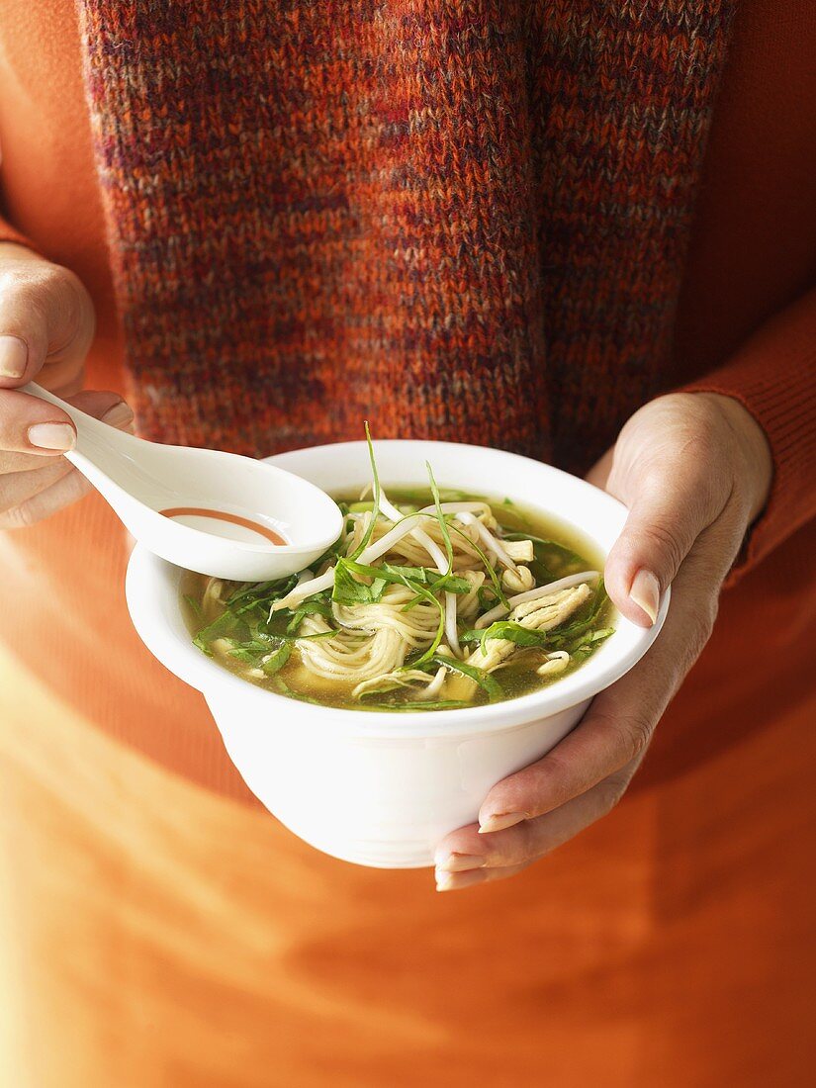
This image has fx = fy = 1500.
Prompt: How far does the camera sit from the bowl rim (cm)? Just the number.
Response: 42

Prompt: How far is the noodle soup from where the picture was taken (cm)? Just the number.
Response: 49

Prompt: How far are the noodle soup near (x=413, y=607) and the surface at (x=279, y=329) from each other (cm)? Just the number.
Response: 18

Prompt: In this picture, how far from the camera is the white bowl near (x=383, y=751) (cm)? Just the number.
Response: 43

